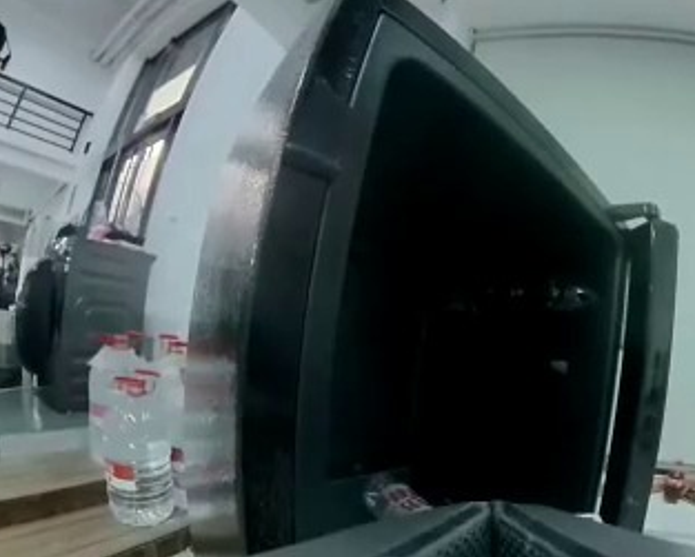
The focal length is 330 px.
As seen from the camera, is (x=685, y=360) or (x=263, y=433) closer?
(x=263, y=433)

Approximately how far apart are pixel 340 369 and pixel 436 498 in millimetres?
271

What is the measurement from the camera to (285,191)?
151 millimetres

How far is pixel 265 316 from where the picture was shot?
0.143 metres

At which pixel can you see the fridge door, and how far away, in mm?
(640, 365), 296 mm

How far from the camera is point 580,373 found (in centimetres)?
34.9

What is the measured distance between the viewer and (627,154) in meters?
1.253

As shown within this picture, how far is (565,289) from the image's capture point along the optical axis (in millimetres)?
377

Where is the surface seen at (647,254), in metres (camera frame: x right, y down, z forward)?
(0.370, -0.049, 0.318)

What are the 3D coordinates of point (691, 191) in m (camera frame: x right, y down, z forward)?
(1.513, -0.507, 1.026)

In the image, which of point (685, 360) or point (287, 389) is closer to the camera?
point (287, 389)

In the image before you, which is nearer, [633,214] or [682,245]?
[633,214]

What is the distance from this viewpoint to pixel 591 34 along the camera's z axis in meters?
1.524

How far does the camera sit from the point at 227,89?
2795mm

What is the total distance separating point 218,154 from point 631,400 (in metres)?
2.969

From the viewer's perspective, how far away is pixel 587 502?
0.983 feet

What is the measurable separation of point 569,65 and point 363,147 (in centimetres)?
218.2

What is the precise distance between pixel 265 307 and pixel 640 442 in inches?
17.53
